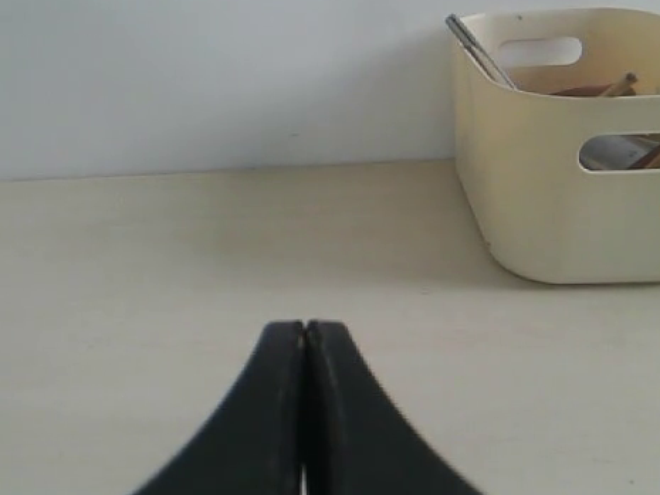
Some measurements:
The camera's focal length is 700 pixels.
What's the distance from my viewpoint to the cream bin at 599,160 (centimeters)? ~46.9 cm
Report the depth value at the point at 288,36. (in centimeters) ~60.4 cm
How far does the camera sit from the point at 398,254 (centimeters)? ~53.2 cm
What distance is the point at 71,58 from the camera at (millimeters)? ~602 mm
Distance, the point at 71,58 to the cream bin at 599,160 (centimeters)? ~44.2 cm
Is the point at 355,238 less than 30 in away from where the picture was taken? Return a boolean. true
